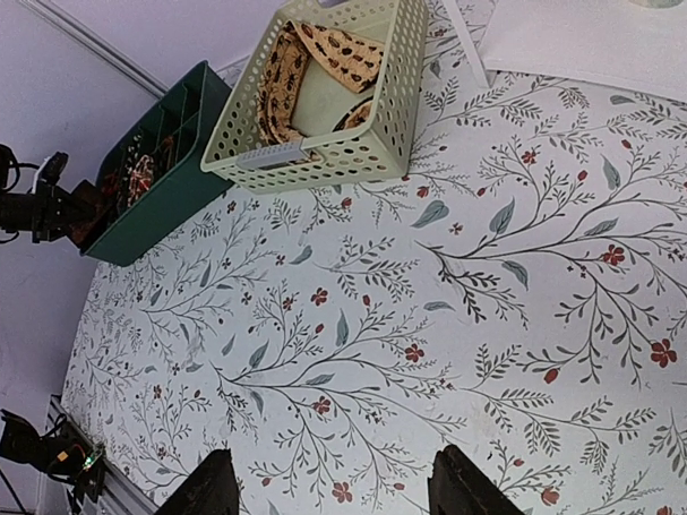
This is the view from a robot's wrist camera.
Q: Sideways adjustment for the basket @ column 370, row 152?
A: right 0.033 meters
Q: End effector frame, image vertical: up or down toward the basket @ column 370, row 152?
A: up
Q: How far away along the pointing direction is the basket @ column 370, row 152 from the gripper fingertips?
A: 0.253 meters
